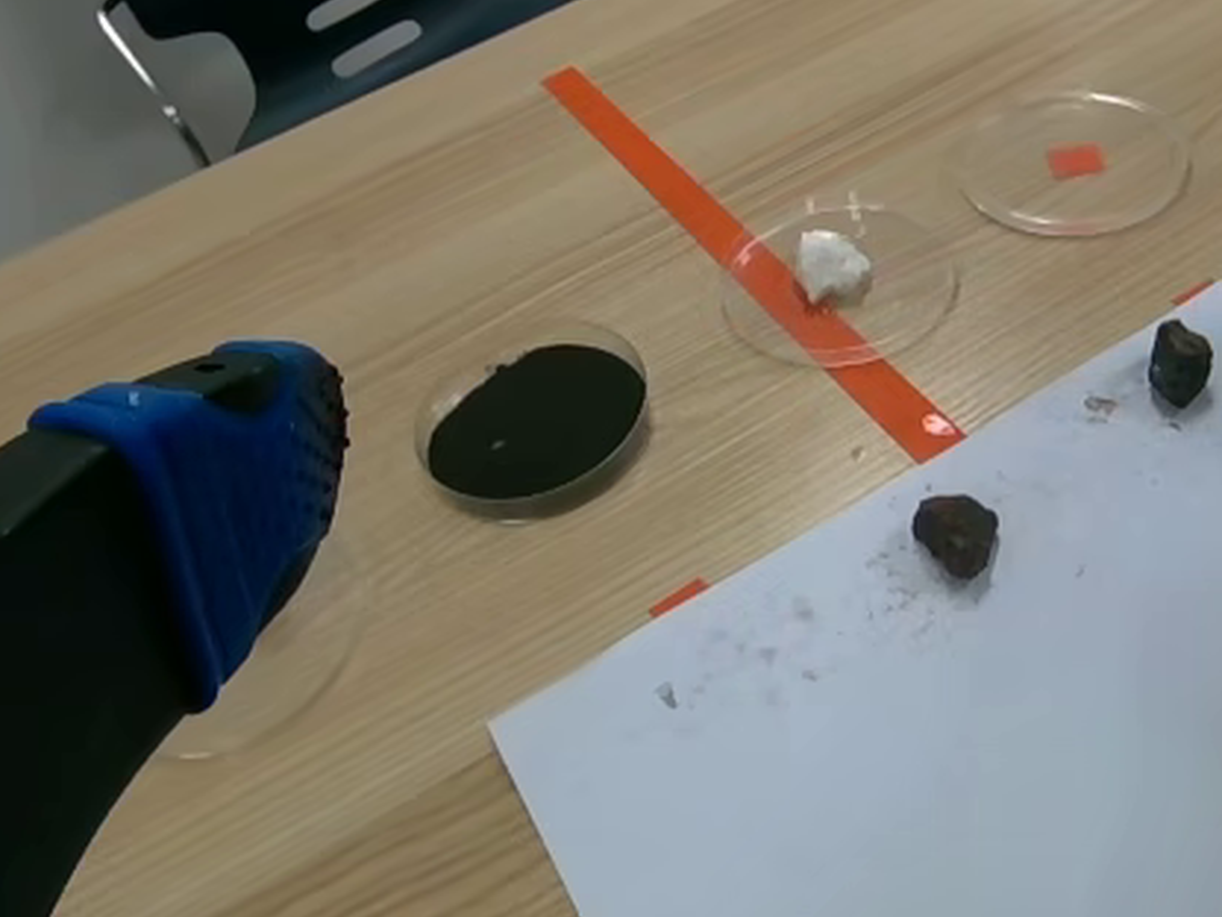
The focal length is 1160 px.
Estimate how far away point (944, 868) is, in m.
0.297
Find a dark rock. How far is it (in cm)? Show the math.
Location: (953, 524)
Edge pixels: (915, 514), (991, 552)
Size in the image = √((991 - 915)² + (552 - 514)²) = 85 px
Actual size ≈ 2.5 cm
Depth = focal length × actual size / size in the image = 1160 × 2.5 / 85 = 34.1 cm
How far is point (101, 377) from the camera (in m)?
0.500
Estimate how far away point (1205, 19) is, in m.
0.535
